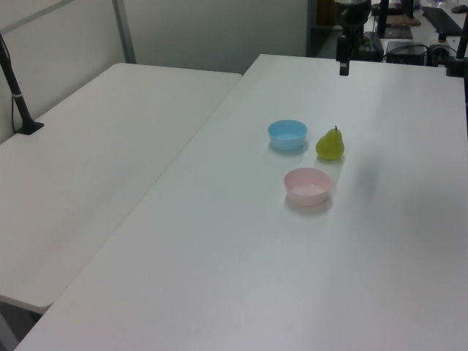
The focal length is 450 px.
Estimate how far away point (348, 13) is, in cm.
101.1
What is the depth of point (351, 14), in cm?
101.1
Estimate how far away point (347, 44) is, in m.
1.020
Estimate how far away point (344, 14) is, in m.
1.017
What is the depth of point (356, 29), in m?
1.066
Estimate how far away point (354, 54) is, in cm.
114.4
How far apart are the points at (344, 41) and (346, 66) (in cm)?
7.2
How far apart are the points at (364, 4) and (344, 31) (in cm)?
6.9
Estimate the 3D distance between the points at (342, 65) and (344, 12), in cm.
12.2
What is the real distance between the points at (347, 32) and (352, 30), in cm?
1.4
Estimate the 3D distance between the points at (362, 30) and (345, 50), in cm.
13.1
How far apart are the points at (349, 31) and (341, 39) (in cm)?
3.2
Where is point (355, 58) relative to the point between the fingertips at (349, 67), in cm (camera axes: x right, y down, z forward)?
2.3, -3.0, 2.3
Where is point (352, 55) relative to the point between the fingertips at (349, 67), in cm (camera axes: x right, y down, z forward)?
1.5, -3.6, 2.3
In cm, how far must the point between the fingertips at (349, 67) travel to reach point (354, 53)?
4.7
